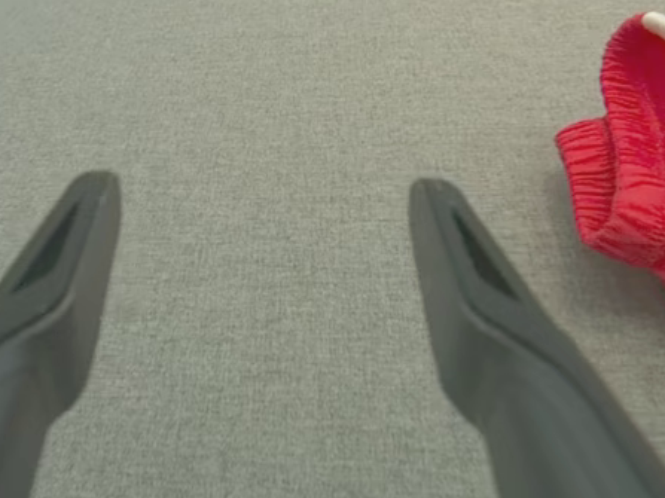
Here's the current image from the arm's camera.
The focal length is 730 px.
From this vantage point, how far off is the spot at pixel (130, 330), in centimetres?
about 23.8cm

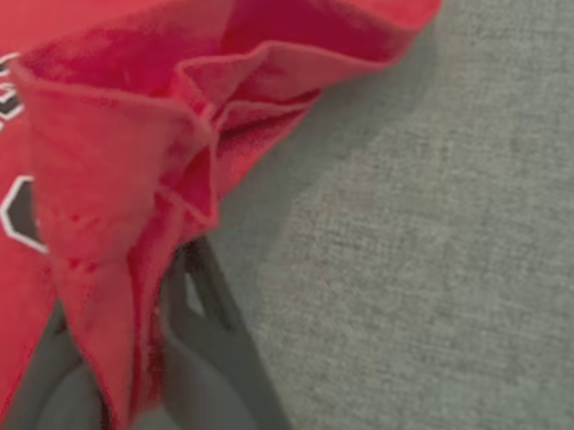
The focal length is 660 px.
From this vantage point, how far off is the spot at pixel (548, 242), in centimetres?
about 13.3cm

